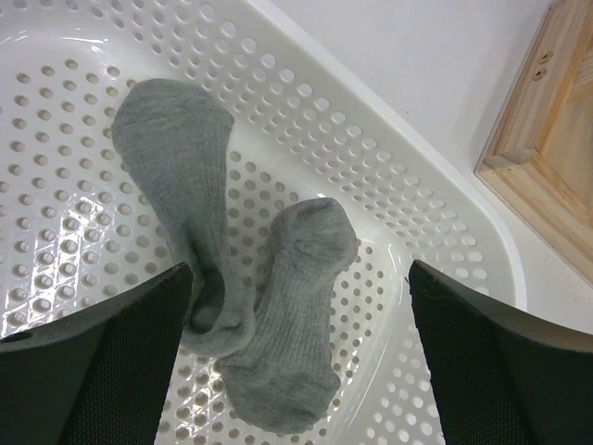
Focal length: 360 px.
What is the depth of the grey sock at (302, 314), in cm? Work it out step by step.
Real size ≈ 14.4 cm
Endpoints: (260, 426), (342, 209)
Size in the image = √((342 - 260)² + (426 - 209)²) = 232 px
Distance from the camera = focal length × real size / size in the image = 360 × 14.4 / 232 = 22.3 cm
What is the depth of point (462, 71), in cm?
33.3
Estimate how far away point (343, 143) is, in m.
0.207
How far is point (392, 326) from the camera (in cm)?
27.5
